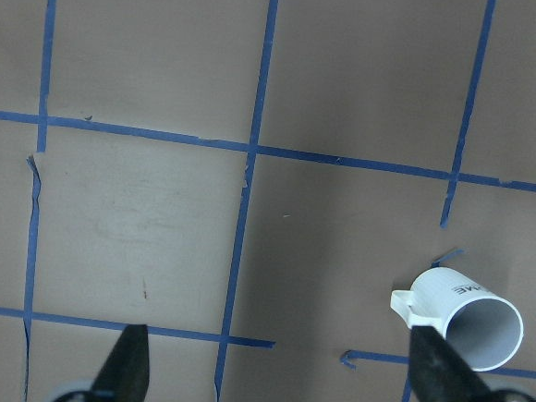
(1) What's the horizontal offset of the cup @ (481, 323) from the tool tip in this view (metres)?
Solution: right 0.254 metres
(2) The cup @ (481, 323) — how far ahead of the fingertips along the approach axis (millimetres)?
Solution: 309 millimetres
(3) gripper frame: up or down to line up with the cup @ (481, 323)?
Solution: down
